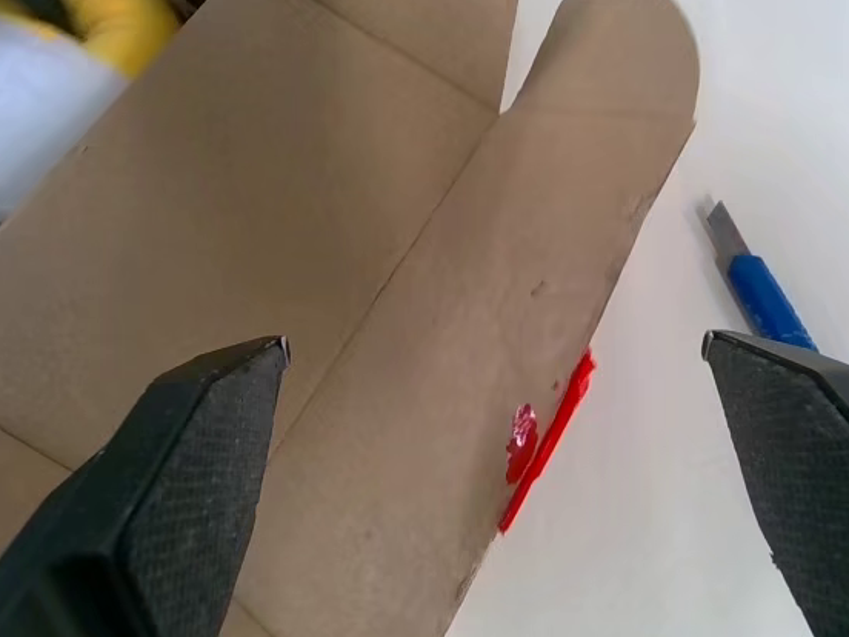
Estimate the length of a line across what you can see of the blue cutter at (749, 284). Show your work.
True span ≈ 1.6 cm
Endpoints: (732, 295), (770, 272)
Apparent span = √((770 - 732)² + (295 - 272)²) = 44 px
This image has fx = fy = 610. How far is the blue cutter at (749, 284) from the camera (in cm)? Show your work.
Distance from the camera = focal length · true span / apparent span = 610 · 1.6 / 44 = 22.2 cm
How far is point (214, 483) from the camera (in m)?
0.072
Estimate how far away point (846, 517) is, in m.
0.066
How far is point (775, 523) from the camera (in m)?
0.080
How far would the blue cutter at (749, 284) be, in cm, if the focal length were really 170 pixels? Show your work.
Distance from the camera = focal length · true span / apparent span = 170 · 1.6 / 44 = 6.2 cm
